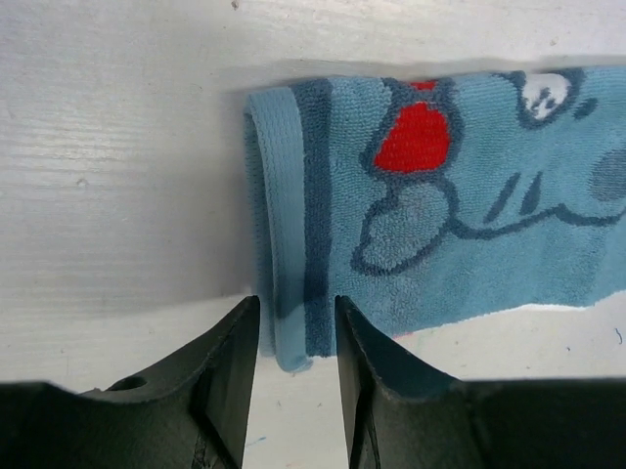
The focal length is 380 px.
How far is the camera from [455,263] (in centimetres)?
17.0

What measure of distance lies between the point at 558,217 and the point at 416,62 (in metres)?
0.11

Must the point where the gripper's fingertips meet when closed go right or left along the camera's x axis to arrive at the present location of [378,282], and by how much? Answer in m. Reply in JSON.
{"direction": "right", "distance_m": 0.033}

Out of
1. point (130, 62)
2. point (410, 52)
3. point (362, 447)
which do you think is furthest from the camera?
point (410, 52)

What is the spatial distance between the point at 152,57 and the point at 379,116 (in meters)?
0.07

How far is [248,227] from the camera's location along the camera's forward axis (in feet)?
0.47

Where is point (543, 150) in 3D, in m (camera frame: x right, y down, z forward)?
(0.090, -0.035, 0.152)

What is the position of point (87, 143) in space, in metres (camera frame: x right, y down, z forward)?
(-0.070, -0.029, 0.115)

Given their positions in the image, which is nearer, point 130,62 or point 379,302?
point 130,62

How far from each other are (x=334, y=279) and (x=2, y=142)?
116mm

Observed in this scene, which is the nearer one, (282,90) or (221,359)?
(221,359)

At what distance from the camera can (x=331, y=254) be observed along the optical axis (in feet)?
0.48

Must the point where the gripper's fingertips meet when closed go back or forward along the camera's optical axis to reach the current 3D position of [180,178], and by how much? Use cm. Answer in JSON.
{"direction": "back", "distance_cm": 2.1}

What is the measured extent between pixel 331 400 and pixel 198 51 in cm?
17.8

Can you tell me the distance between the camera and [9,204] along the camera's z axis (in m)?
0.12

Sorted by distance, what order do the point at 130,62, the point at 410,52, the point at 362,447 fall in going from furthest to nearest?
the point at 410,52
the point at 130,62
the point at 362,447

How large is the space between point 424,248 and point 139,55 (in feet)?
0.40

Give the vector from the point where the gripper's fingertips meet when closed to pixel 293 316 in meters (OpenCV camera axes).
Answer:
(-0.002, 0.007, 0.007)

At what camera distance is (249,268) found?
152 mm

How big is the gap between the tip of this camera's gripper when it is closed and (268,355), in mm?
43

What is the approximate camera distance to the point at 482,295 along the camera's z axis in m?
0.19

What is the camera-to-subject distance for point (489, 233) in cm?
16.7

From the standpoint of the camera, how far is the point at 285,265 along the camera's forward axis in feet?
0.46

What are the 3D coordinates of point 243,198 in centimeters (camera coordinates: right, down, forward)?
(-2.7, -1.4, 13.7)

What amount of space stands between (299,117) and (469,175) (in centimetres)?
7.3

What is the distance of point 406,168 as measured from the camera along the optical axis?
0.445 ft
